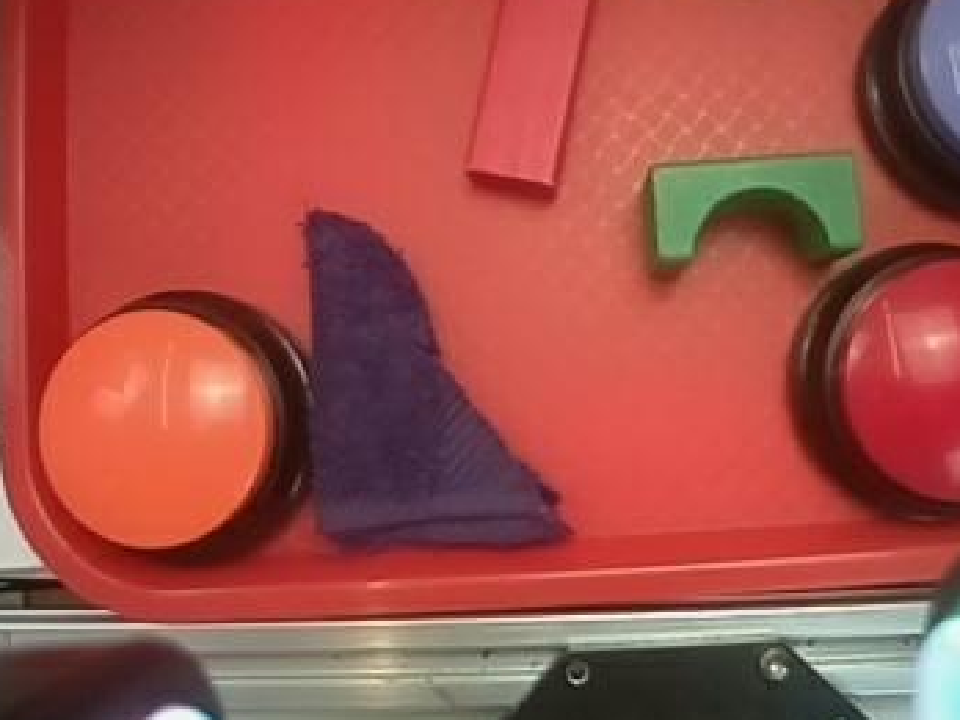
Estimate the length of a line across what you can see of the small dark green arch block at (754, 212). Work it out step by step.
True size: about 6.3 cm
Opposite edges: (650, 219), (862, 205)
Size in the image = sqrt((862 - 650)^2 + (219 - 205)^2) = 212 px
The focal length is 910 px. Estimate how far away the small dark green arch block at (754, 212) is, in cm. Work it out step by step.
Depth = focal length * true size / size in the image = 910 * 6.3 / 212 = 27.0 cm
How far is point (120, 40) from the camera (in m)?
0.300
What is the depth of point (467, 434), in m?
0.282
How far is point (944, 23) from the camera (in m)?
0.270
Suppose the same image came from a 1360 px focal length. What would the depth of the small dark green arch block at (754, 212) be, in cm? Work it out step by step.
Depth = focal length * true size / size in the image = 1360 * 6.3 / 212 = 40.4 cm
